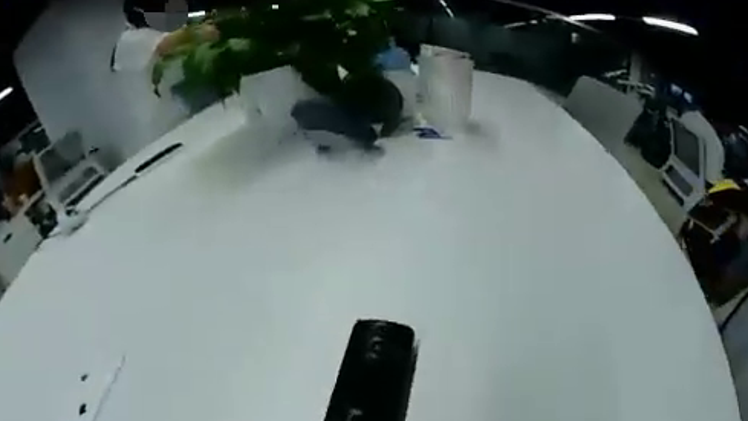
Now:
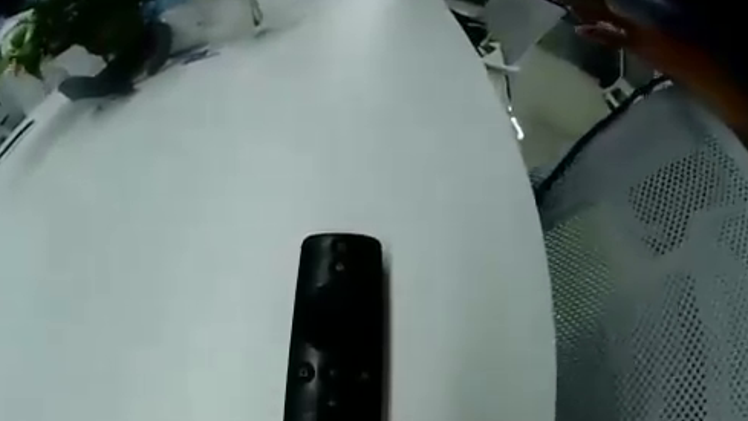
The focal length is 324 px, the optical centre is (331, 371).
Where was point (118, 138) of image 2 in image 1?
[426, 199]
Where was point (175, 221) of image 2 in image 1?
[587, 326]
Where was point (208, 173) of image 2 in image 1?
[585, 287]
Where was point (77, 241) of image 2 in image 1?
[471, 310]
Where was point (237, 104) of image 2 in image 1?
[550, 215]
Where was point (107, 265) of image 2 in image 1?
[542, 352]
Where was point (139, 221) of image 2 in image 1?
[552, 315]
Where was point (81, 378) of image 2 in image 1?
out of view
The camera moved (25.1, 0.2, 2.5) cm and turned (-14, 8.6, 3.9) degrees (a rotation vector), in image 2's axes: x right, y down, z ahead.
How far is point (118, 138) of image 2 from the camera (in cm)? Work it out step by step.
In image 1: (426, 199)
Lens distortion: too large to triangulate
Estimated depth ≈ 20.5 cm
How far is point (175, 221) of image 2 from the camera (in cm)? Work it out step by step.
In image 1: (587, 326)
Lens distortion: too large to triangulate
Estimated depth ≈ 16.7 cm
